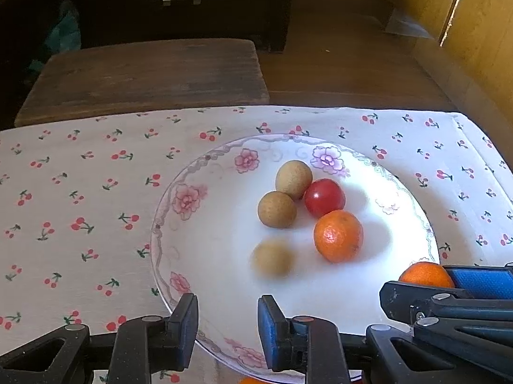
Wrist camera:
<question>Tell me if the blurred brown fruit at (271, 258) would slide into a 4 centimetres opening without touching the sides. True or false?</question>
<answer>True.</answer>
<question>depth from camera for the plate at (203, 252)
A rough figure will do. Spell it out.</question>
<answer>Twenty-three centimetres.</answer>
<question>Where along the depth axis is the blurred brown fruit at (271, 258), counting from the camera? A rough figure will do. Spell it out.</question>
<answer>Twenty-two centimetres.</answer>
